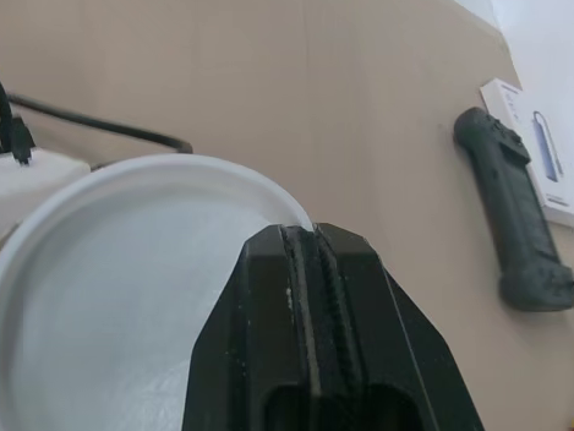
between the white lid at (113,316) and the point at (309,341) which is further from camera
The white lid at (113,316)

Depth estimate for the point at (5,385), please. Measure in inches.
3.1 in

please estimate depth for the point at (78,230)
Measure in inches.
3.6 in

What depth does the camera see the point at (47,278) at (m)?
0.088 m

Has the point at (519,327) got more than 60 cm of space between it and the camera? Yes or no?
No

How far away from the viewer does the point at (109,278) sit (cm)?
9.4 cm

